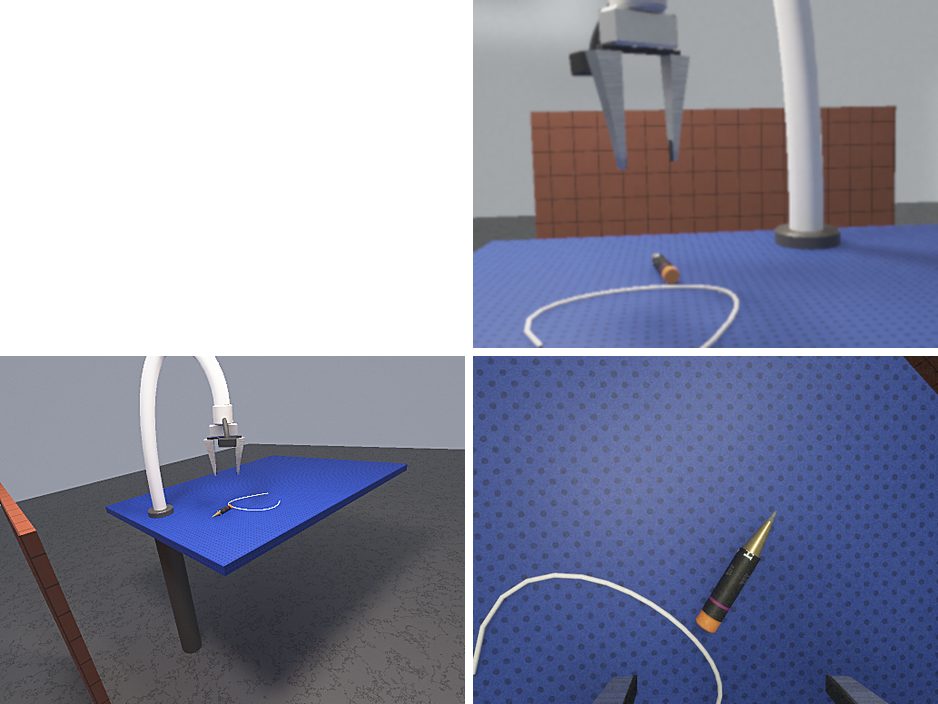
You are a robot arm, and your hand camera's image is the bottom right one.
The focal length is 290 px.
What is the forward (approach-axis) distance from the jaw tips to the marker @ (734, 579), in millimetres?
107 mm
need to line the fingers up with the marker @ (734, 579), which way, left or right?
right
